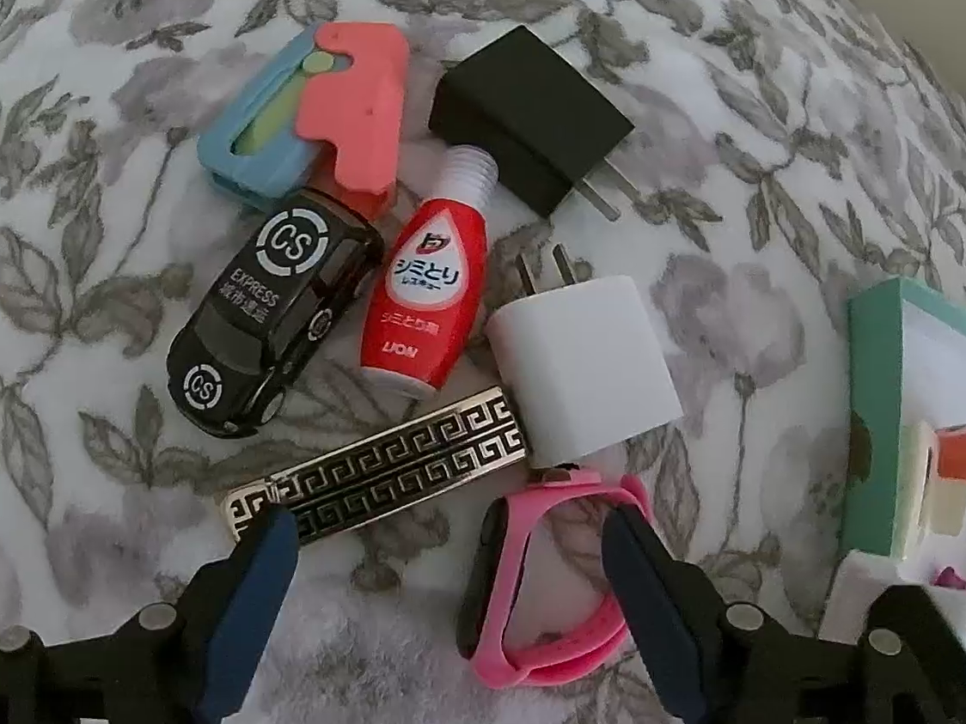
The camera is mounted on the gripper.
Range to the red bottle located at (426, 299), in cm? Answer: The camera is 12.8 centimeters from the red bottle located at (426, 299).
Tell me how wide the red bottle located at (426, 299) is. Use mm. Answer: 25 millimeters or so.
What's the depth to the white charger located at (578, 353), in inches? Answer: Depth: 4.9 inches.
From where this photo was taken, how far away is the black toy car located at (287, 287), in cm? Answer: About 11.8 centimeters from the camera.
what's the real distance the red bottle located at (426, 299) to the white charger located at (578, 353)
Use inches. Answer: Roughly 1.5 inches in a straight line.
